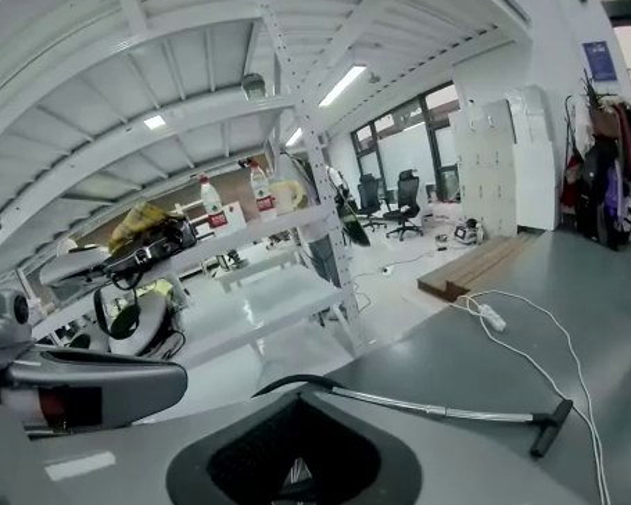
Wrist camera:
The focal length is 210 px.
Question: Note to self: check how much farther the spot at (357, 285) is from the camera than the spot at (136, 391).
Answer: 2.38 meters

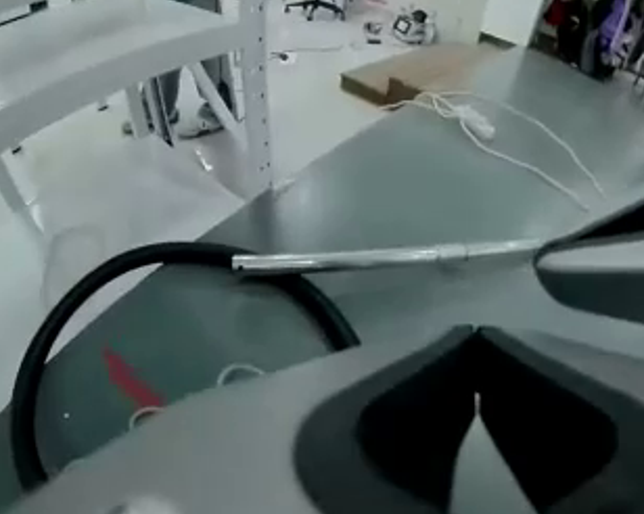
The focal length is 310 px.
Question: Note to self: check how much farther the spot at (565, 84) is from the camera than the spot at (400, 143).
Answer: 0.57 meters

